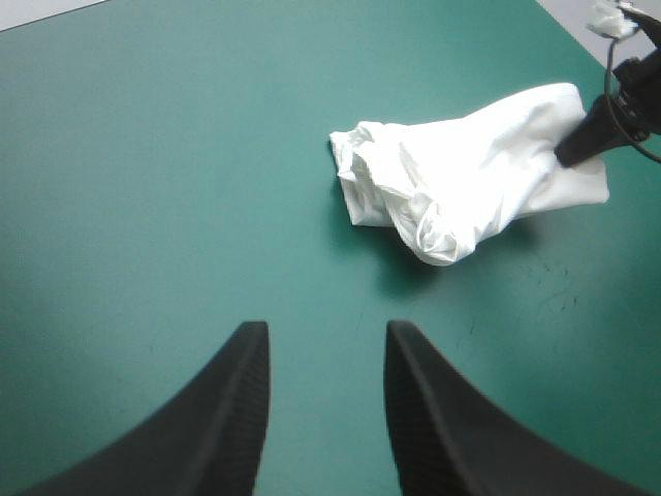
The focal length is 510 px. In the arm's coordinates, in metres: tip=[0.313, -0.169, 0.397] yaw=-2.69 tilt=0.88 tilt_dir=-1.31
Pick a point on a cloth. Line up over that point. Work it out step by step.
Cloth: at (448, 181)
Going straight down, the gripper lands at: (239, 459)
Error right in the image ≈ 0.175 m
Error up in the image ≈ 0.231 m
Image right, in the arm's axes = (cos(yaw), sin(yaw)) = (cos(-2.69), sin(-2.69)) = (-0.900, -0.436)
Image up, in the arm's axes = (-sin(yaw), cos(yaw)) = (0.436, -0.900)
Move = error right × image right + error up × image up = 0.175 × (-0.900, -0.436) + 0.231 × (0.436, -0.900) = (-0.057, -0.284) m
Target = tip + move = (0.313, -0.169) + (-0.057, -0.284) = (0.256, -0.453) m
Length of the move = √((-0.057)² + (-0.284)²) = 0.290 m
Lined up before moving (within 0.02 m)? 0.290 ≥ 0.02, so no
